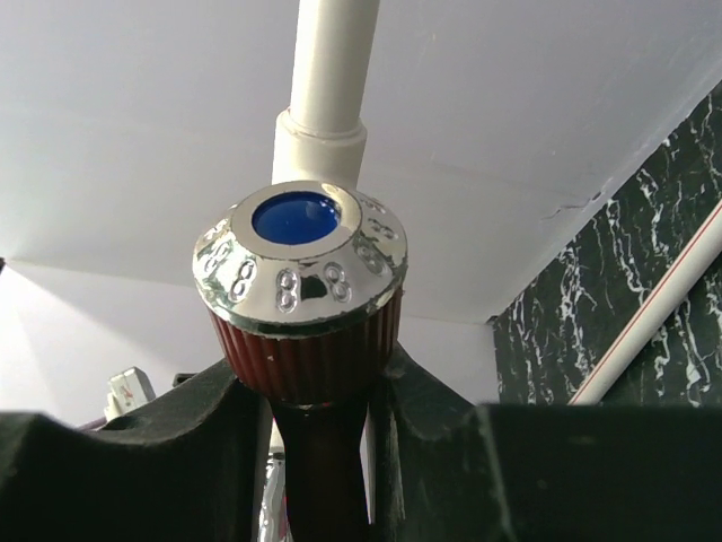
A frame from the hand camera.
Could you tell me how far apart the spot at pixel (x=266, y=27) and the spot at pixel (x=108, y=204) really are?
Roughly 41.4 cm
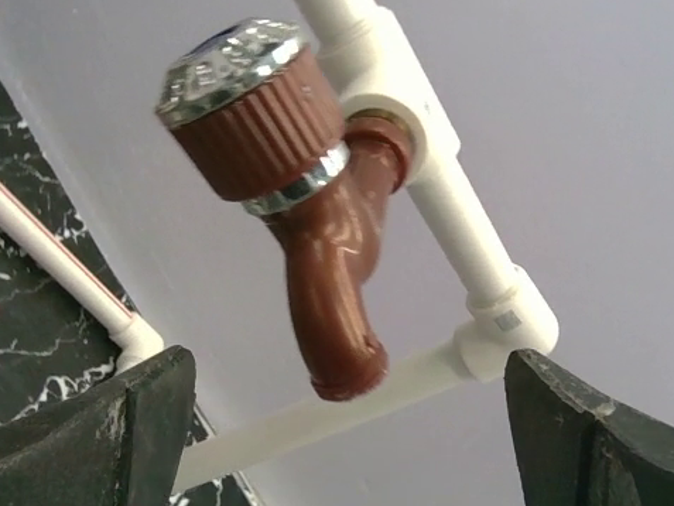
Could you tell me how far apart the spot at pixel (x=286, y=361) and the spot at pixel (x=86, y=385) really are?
Roughly 19.3 cm
